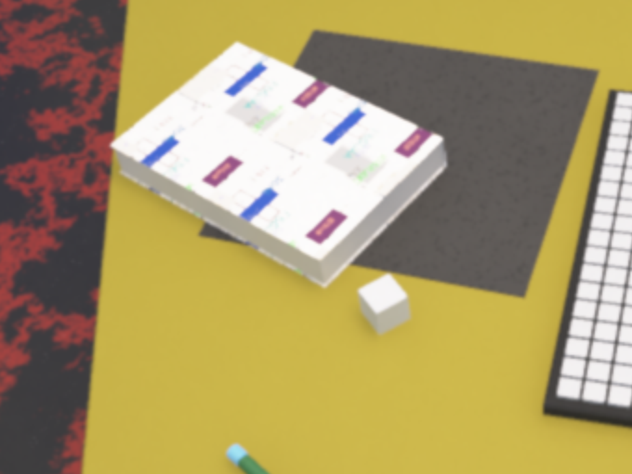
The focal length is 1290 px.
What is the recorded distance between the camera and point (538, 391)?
0.977 m

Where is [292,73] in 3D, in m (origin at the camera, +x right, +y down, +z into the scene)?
(-0.021, -0.152, 1.209)

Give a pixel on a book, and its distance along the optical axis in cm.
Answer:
[281, 160], 113.2 cm

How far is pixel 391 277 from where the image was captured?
1.035 m

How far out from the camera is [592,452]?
93.4 cm

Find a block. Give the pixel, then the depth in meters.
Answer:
(383, 303), 1.018 meters

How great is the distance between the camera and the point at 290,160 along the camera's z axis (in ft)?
3.709

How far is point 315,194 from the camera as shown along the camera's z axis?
43.27 inches

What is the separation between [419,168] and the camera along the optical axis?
1117mm

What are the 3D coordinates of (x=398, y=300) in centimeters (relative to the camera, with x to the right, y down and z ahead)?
(6.5, 5.0, 101.9)

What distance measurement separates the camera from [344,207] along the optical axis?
1084 mm

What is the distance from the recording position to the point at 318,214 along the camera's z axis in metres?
1.082
